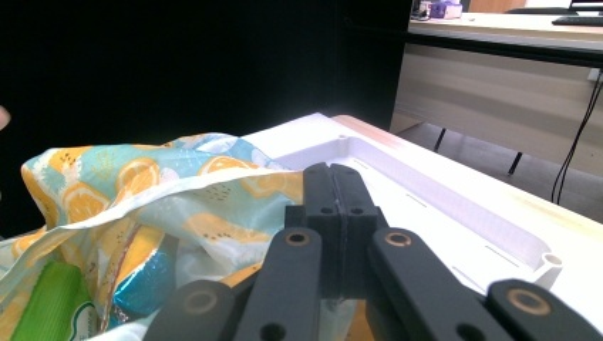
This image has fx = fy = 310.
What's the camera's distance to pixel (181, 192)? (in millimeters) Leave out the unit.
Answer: 110
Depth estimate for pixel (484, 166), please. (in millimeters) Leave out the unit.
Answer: 1645
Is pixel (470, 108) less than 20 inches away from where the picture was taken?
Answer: No
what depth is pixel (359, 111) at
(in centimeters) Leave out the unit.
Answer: 137.5
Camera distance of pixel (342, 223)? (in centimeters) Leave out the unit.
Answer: 8.2
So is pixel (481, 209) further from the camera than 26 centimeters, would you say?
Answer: Yes
